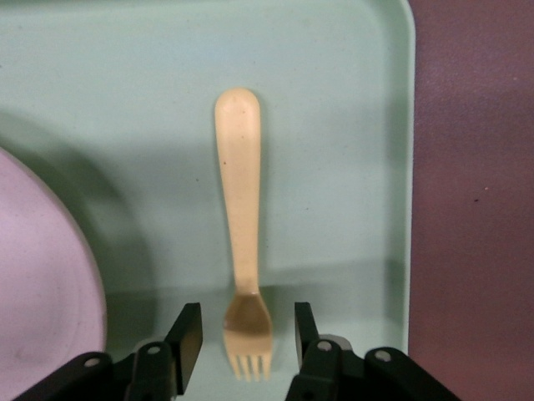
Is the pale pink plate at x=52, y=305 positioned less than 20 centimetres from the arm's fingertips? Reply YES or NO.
YES

